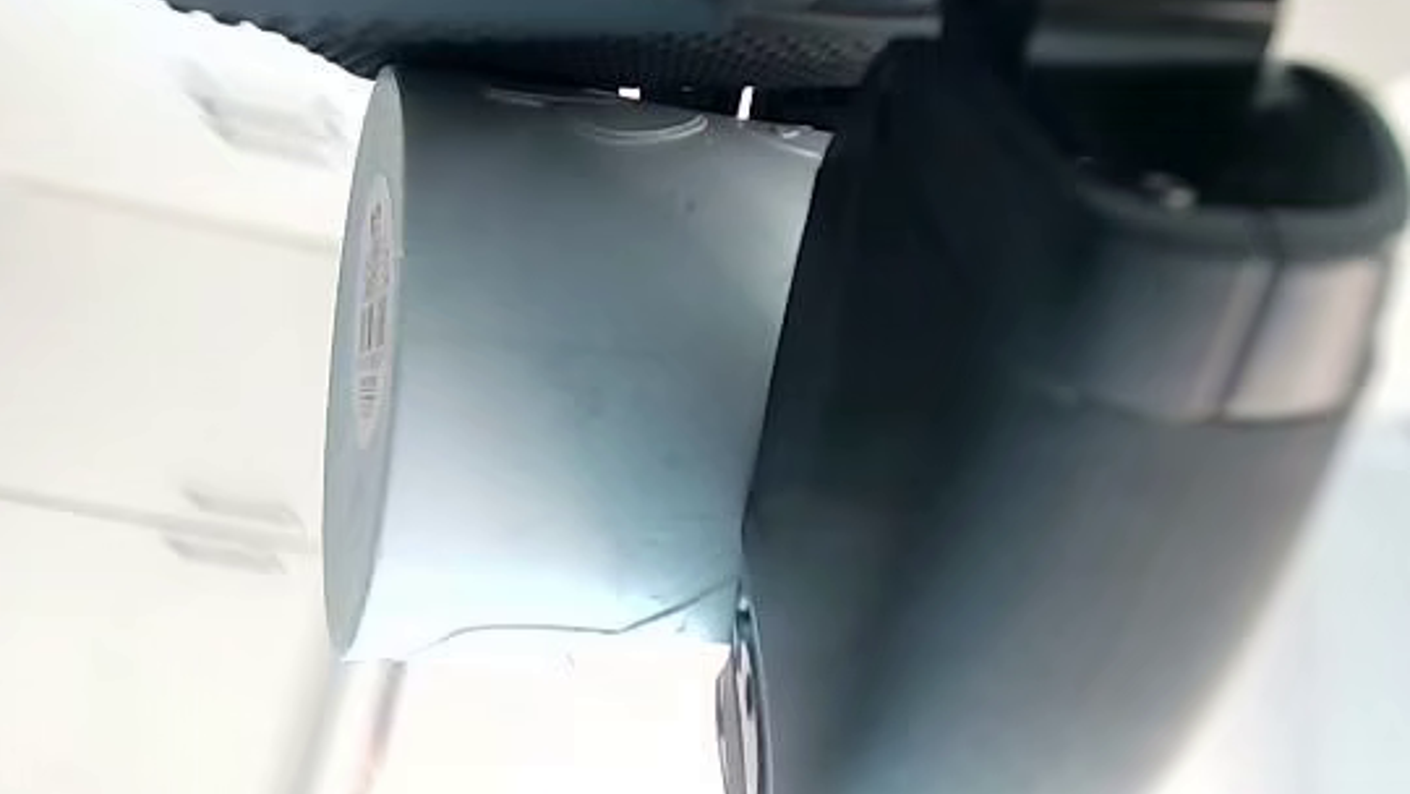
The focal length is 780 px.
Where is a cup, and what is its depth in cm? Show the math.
Pixel: (552, 393)
Edge pixels: (515, 628), (599, 102)
Size in pixels = sqrt((599 - 515)**2 + (628 - 102)**2) = 533 px
Actual size ~ 5.5 cm
Distance = focal length * actual size / size in pixels = 780 * 5.5 / 533 = 8.0 cm
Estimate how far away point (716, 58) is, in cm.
7.8
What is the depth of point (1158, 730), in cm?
5.0
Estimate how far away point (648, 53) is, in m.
0.078
